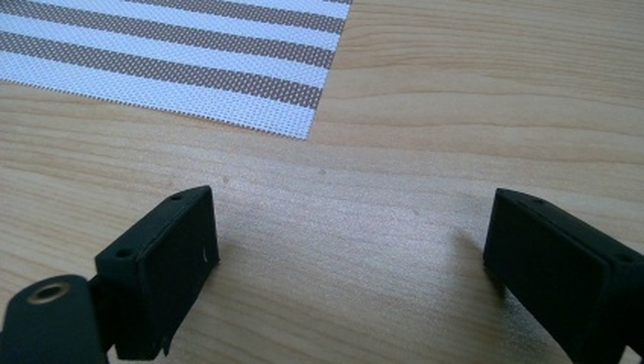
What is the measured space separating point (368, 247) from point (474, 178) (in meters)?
0.05

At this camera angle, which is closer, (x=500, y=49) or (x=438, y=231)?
(x=438, y=231)

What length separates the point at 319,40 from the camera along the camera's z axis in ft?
0.49

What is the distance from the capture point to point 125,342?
61mm

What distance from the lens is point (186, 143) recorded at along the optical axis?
12.2 cm

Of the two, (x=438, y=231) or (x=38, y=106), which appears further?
(x=38, y=106)

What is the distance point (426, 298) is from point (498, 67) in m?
0.10

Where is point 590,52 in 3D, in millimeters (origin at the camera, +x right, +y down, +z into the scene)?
(120, -58, 147)

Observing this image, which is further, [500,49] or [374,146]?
[500,49]

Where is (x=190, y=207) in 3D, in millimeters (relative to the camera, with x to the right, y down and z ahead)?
(-29, 6, 74)

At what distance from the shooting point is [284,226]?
107 millimetres

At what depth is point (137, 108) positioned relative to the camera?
130 mm

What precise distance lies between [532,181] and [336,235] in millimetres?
72

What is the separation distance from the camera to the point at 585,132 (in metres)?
0.12

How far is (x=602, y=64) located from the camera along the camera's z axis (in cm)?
14.3

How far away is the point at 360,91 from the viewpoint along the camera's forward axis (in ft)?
0.44

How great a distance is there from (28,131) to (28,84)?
0.086 ft
